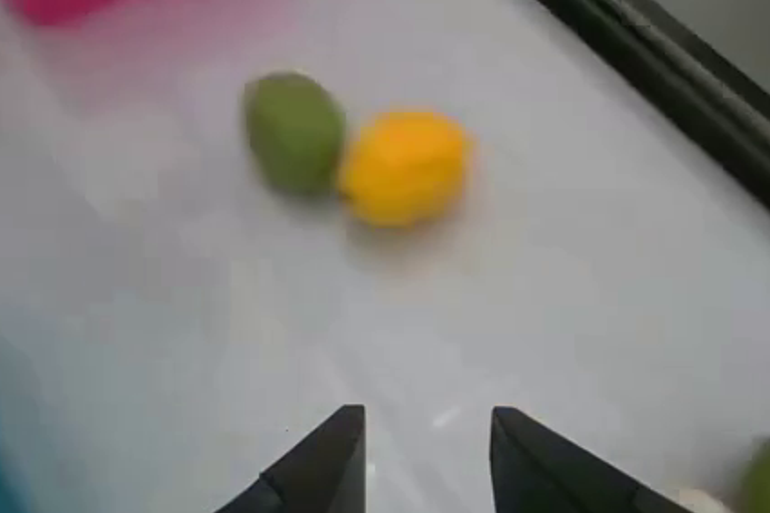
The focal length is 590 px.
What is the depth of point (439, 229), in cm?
30.1
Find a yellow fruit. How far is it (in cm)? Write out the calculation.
Location: (404, 162)
Opposite edges: (341, 169), (466, 169)
Size in pixels = 466 - 341 = 125 px
True size: about 5.8 cm
Distance from the camera = focal length * true size / size in pixels = 590 * 5.8 / 125 = 27.4 cm
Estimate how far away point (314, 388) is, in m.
0.266
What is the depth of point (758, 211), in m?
0.308
